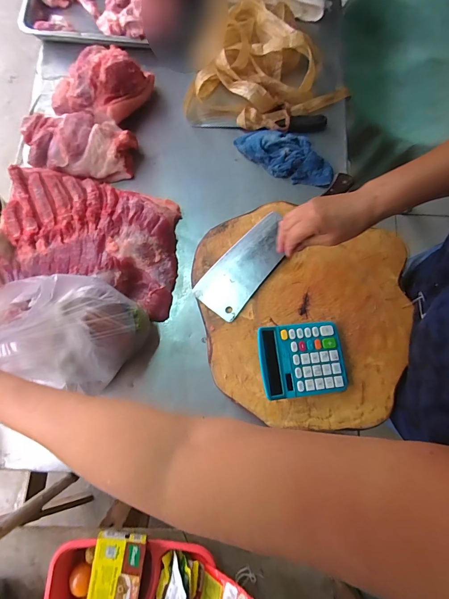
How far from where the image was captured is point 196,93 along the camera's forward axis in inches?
30.02

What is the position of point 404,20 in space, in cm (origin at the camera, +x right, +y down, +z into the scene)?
(54.5, -84.3, 95.1)

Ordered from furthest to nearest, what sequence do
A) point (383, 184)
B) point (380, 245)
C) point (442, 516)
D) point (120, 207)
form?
1. point (120, 207)
2. point (380, 245)
3. point (383, 184)
4. point (442, 516)

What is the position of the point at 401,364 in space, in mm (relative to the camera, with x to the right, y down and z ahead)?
(310, 113, 549)

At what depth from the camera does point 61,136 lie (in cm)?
67.3

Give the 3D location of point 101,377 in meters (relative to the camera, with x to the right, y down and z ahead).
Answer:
(-0.206, 0.131, 0.527)

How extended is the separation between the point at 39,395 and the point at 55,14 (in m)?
0.999

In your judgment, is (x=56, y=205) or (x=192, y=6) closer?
(x=56, y=205)

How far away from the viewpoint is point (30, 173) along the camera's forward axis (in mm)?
660

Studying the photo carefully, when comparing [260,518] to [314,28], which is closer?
[260,518]

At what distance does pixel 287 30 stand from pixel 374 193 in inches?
23.38

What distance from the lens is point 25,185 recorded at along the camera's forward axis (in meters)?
0.667

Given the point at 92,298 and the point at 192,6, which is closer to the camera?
the point at 92,298

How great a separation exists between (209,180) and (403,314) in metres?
0.502

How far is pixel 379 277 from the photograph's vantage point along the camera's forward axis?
58.0 cm

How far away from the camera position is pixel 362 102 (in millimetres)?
888

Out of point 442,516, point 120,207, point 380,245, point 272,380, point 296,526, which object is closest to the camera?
point 442,516

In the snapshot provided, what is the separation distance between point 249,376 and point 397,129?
2.670 feet

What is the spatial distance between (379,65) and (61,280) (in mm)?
1046

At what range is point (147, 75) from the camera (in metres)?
0.731

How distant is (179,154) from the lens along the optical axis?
752mm

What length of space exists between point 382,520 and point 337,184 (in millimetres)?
570

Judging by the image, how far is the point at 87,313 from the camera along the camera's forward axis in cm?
50.8
